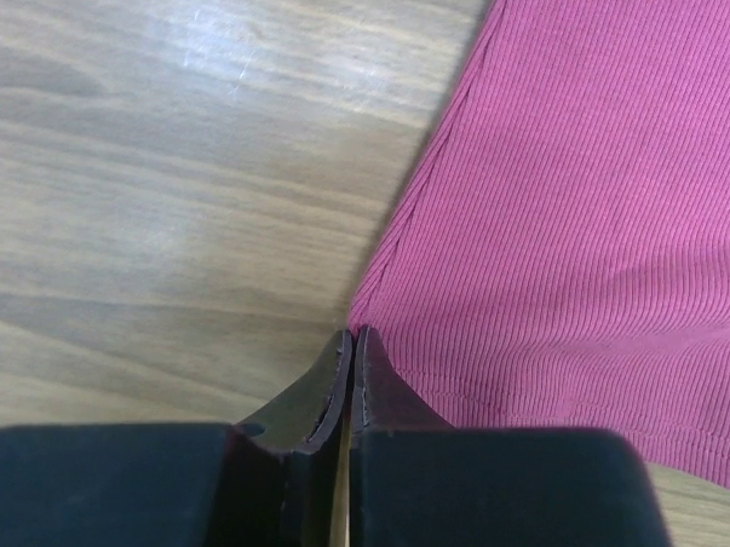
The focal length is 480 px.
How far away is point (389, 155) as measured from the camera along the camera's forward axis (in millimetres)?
140

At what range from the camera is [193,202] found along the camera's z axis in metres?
0.143

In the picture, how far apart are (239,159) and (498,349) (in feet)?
0.322

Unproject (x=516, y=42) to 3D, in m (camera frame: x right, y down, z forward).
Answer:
(0.042, -0.064, 0.131)

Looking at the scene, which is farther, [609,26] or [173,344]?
[173,344]

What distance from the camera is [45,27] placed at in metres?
0.130

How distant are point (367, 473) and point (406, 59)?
0.409 feet

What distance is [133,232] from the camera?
14.6 centimetres

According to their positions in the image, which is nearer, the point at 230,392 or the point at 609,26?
the point at 609,26

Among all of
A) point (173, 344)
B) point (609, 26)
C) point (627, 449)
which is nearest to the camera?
point (627, 449)

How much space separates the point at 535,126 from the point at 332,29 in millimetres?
63

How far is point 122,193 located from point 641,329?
165 mm

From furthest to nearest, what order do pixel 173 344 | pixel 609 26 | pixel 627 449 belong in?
1. pixel 173 344
2. pixel 609 26
3. pixel 627 449

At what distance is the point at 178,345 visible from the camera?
0.155 metres

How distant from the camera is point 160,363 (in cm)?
15.7

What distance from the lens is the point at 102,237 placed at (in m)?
0.146

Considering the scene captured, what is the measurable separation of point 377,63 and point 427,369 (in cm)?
9.4

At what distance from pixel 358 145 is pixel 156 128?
5.8 cm

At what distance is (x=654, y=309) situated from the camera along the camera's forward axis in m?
0.145

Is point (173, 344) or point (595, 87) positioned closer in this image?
point (595, 87)

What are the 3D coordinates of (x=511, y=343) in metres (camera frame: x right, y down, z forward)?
(0.046, 0.022, 0.150)

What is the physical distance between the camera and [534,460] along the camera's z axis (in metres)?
0.032

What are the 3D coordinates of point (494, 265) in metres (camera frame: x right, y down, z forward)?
(0.040, -0.002, 0.146)
